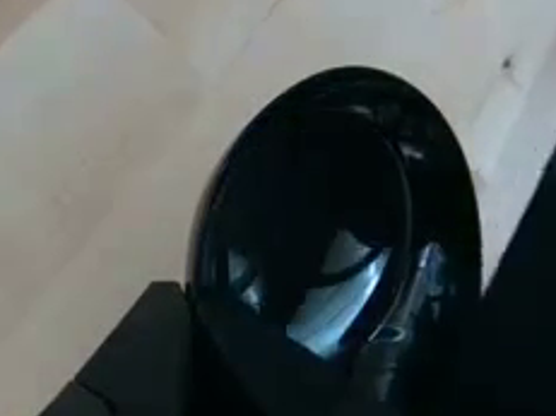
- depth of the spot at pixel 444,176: 5.3 inches
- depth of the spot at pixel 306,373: 3.1 inches
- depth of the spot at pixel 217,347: 3.4 inches
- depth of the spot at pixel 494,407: 4.4 inches
